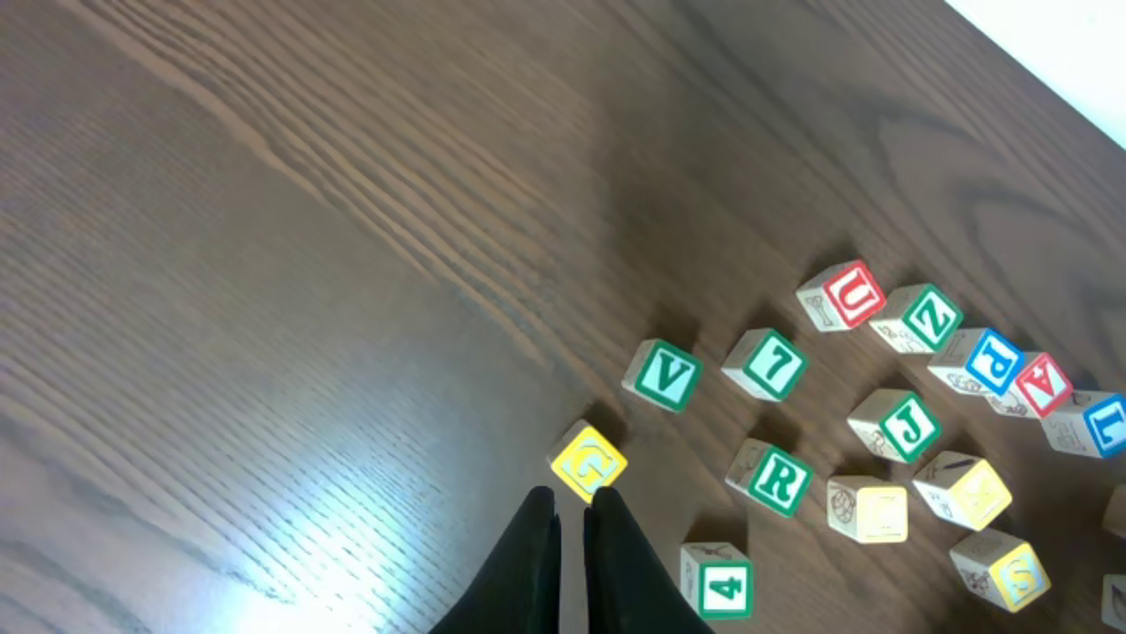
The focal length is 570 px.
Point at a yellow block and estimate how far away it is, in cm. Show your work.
Location: (588, 465)
Edge pixels: (569, 484), (609, 444)
Apparent size = sqrt((609 - 569)^2 + (484 - 444)^2) = 57 px
True size ≈ 2.9 cm
Distance = focal length * true size / apparent size = 570 * 2.9 / 57 = 29.0 cm
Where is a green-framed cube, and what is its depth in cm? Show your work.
Location: (764, 367)
Edge pixels: (738, 344), (794, 386)
Apparent size = sqrt((794 - 738)^2 + (386 - 344)^2) = 70 px
True size ≈ 3.8 cm
Distance = focal length * true size / apparent size = 570 * 3.8 / 70 = 30.9 cm
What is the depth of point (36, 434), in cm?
29.3
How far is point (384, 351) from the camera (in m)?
0.316
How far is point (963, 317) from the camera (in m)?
0.326
